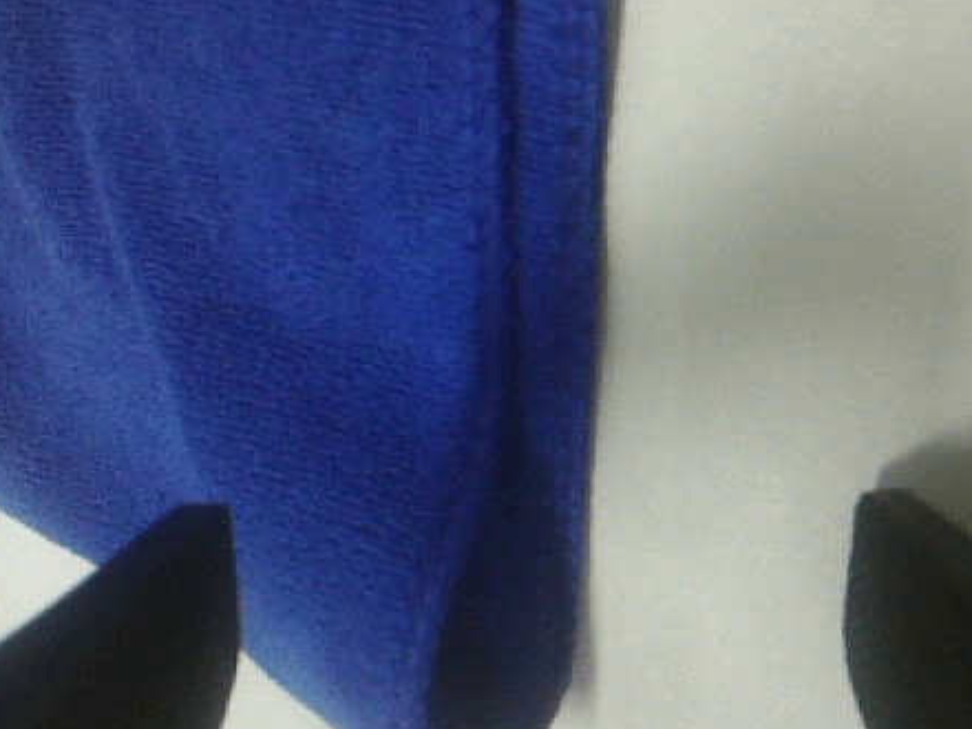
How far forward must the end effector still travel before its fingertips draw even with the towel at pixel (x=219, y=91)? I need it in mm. 43 mm.
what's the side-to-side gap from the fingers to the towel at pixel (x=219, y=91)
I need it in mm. Left by 40 mm.
